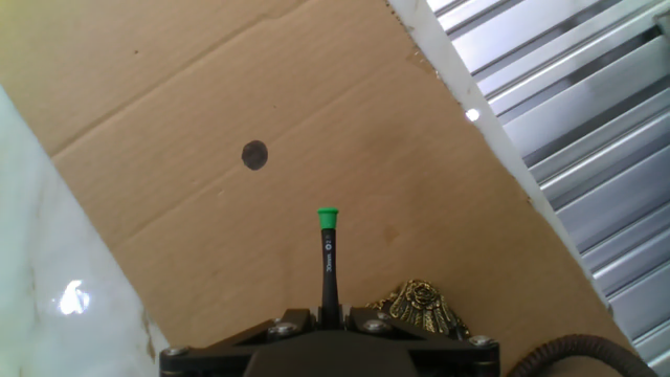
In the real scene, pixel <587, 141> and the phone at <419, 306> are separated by 19.0 cm, point to point.
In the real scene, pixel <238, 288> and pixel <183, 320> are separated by 4.8 cm, point to point.
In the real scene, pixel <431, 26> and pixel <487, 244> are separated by 18.0 cm, point to point.
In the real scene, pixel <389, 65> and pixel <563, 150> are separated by 15.5 cm, point to point.
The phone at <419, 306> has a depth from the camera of 34.8 cm.
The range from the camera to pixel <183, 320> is 36.4 cm.
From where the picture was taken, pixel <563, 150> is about 38.0 cm away.
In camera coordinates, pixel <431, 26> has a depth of 38.5 cm.
